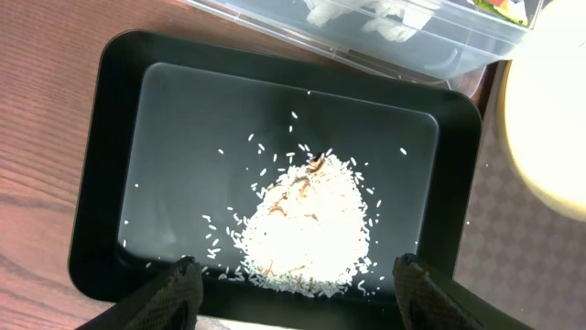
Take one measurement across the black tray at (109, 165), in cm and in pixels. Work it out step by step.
Physical size ≈ 27.3 cm
Edge pixels: (85, 159), (463, 220)
Apparent size = √((463 − 85)² + (220 − 159)²) = 383 px
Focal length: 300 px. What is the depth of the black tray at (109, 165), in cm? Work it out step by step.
Distance from the camera = focal length × physical size ÷ apparent size = 300 × 27.3 ÷ 383 = 21.4 cm
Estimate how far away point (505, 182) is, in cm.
25.6
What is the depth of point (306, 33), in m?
0.238
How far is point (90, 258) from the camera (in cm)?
21.4
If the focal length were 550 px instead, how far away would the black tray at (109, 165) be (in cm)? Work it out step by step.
Distance from the camera = focal length × physical size ÷ apparent size = 550 × 27.3 ÷ 383 = 39.2 cm
